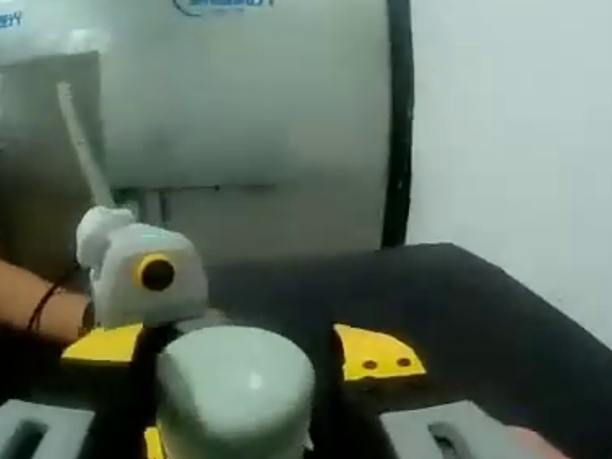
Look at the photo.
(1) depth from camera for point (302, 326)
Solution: 41.8 cm
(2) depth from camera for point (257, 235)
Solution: 84.9 cm
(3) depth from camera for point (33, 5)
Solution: 49.6 cm
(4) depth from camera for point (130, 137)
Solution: 69.3 cm
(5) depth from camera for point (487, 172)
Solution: 57.3 cm
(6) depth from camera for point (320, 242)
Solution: 89.6 cm
